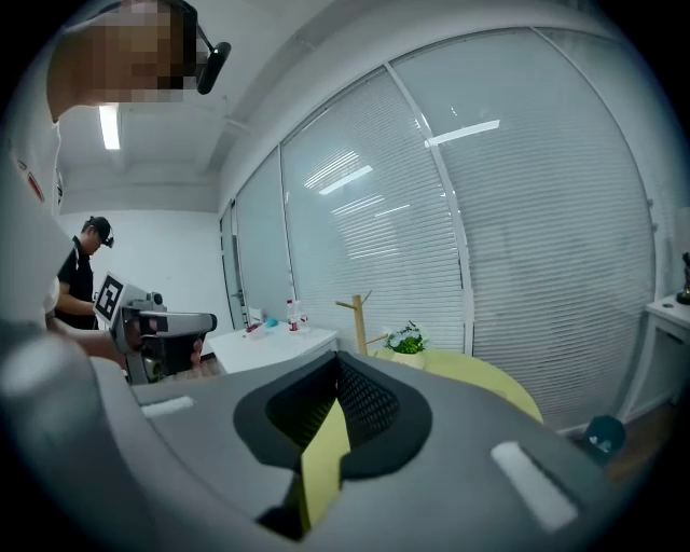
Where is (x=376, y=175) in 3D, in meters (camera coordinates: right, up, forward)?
(0.171, 0.507, 0.765)

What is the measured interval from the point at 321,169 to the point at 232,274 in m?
1.994

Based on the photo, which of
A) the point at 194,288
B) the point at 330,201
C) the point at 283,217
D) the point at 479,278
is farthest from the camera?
the point at 194,288

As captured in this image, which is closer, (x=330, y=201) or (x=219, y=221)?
(x=330, y=201)

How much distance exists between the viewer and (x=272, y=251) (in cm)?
137.4

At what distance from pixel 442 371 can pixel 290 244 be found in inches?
47.37

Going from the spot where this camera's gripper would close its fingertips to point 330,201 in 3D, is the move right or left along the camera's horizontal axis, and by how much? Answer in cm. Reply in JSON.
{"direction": "left", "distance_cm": 7.7}

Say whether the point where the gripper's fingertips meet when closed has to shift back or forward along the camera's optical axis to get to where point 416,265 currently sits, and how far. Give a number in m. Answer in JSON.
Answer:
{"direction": "forward", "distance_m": 0.600}

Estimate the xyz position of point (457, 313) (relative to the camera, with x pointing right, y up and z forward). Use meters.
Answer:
(0.493, -0.176, 0.612)

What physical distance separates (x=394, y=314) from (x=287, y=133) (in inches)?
64.66

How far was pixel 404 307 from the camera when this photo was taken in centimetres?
75.7

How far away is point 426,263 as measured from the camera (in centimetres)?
68.0

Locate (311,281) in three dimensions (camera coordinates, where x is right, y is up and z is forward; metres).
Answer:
(-0.230, -0.065, 1.123)

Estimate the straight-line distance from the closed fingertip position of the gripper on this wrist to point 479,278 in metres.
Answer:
0.700

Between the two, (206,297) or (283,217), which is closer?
(283,217)

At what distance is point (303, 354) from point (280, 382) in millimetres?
747

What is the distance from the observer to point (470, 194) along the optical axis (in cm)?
52.2

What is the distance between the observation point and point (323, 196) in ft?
3.224

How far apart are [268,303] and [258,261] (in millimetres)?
445

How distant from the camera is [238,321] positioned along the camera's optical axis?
220.8cm

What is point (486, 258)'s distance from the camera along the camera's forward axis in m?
0.517

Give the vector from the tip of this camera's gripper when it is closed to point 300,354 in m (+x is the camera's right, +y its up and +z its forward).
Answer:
(-0.197, -0.329, 0.596)

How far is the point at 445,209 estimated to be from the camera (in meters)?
0.602

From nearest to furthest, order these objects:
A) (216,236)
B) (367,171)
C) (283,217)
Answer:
(367,171), (283,217), (216,236)

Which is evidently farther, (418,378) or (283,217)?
(283,217)

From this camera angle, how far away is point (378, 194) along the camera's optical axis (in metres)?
0.773

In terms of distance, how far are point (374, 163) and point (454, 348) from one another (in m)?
1.000
